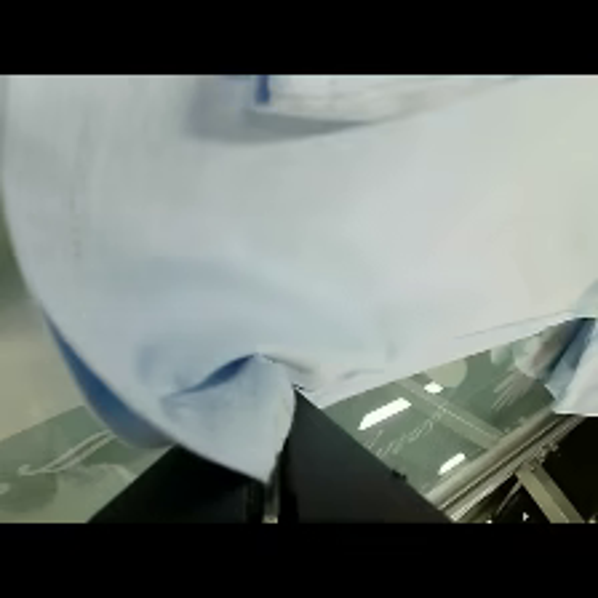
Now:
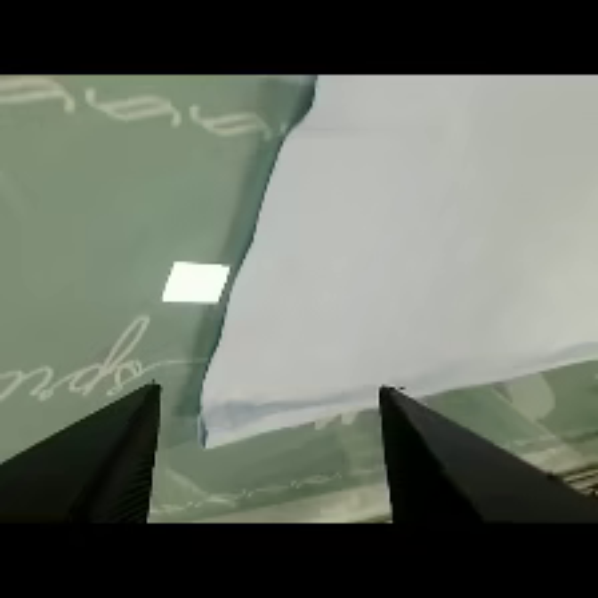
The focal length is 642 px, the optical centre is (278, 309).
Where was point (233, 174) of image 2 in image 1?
out of view
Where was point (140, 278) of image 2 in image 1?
out of view
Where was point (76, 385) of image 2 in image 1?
out of view
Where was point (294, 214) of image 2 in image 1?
out of view
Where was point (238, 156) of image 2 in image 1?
out of view
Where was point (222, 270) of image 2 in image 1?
out of view
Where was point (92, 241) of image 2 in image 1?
out of view
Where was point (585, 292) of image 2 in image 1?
[452, 365]
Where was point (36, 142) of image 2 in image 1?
out of view
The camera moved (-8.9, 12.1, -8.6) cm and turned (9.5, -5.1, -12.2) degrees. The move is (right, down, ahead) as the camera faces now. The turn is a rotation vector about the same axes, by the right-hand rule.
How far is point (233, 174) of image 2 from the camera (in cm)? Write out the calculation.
Same point in image 1: out of view, so can't triangulate
Depth by eye ≈ 24.6 cm
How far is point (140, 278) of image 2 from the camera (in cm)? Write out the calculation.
Same point in image 1: out of view, so can't triangulate
Depth by eye ≈ 25.6 cm
